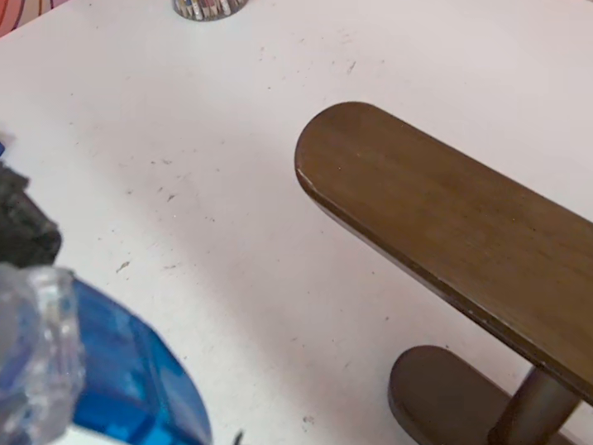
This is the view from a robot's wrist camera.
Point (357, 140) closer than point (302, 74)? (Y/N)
Y
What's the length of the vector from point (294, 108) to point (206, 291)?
6.9 in
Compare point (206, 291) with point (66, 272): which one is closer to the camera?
Point (66, 272)
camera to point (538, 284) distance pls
7.8 in
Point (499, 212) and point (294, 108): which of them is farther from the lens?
Point (294, 108)
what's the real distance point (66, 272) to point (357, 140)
6.7 in
